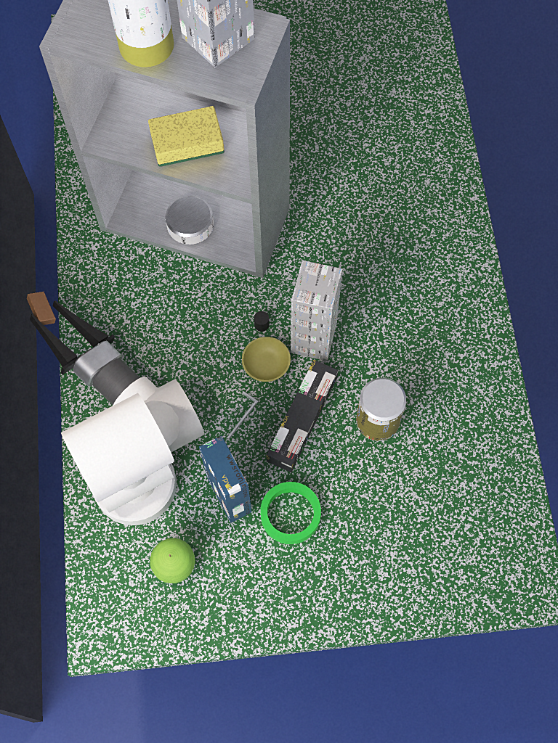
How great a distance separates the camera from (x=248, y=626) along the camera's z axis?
5.359ft

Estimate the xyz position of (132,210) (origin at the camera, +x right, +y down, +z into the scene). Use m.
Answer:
(-0.268, -0.295, 1.903)

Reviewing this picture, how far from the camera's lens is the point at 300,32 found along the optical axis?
2.07 m

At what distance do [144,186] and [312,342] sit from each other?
1.509ft

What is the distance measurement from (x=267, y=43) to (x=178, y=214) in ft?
1.60

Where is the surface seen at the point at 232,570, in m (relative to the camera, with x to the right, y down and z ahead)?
(-0.075, 0.320, 1.667)

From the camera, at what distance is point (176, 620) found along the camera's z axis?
1.64 meters

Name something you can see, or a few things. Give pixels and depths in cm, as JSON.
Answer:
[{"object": "hex key", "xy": [245, 415], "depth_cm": 176.1}, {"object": "can", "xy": [381, 408], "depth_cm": 165.1}]

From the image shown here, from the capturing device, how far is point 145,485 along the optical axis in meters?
1.59

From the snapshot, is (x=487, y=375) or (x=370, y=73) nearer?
(x=487, y=375)

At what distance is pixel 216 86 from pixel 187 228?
1.534 ft

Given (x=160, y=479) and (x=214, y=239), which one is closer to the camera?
(x=160, y=479)

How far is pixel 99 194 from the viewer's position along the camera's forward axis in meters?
1.80

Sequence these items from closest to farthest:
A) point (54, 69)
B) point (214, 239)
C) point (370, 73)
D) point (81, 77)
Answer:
point (54, 69) < point (81, 77) < point (214, 239) < point (370, 73)

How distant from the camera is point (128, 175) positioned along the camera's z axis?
1.92 meters

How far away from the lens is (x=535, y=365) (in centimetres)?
251.7

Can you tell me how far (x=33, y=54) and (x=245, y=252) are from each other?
1.36m

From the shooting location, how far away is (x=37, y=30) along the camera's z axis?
9.540 ft
